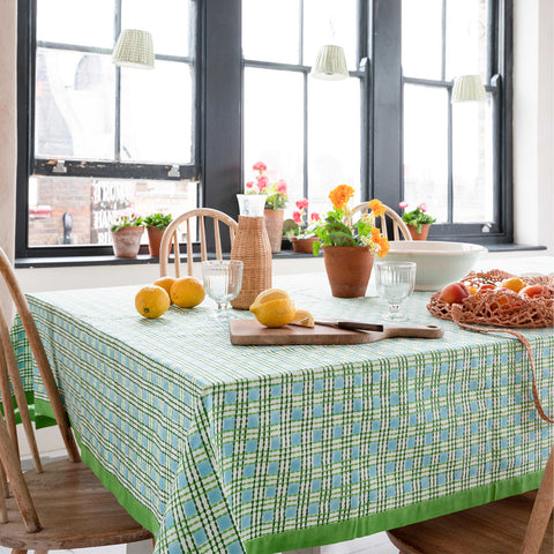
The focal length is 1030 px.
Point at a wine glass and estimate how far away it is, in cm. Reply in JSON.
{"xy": [395, 285], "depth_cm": 226.9}
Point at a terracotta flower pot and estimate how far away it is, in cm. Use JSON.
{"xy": [347, 269], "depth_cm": 262.9}
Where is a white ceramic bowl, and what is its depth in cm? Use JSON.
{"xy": [435, 261], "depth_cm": 271.2}
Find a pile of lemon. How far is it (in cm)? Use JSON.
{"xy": [169, 296], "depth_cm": 246.8}
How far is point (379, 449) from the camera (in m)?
1.91
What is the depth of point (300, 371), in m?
1.85
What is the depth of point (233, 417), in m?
1.79
